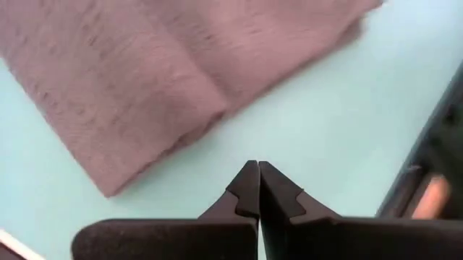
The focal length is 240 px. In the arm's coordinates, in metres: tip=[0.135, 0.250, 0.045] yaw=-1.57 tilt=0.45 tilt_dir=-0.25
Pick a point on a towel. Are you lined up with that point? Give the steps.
Towel: at (134, 69)
Spot straight below the gripper: (236, 162)
Offset right in the image ≈ -0.069 m
Offset up in the image ≈ 0.060 m
Image right, in the arm's axes = (cos(yaw), sin(yaw)) = (cos(-1.57), sin(-1.57)) = (0.001, -1.000)
Image up, in the arm's axes = (-sin(yaw), cos(yaw)) = (1.000, 0.001)
Move = offset right × image right + offset up × image up = -0.069 × (0.001, -1.000) + 0.060 × (1.000, 0.001) = (0.060, 0.069) m
New position = tip + move = (0.135, 0.250) + (0.060, 0.069) = (0.195, 0.319) m
Distance to move = √(0.060² + 0.069²) = 0.091 m
Lined up (within 0.02 m)? 0.091 ≥ 0.02, so no
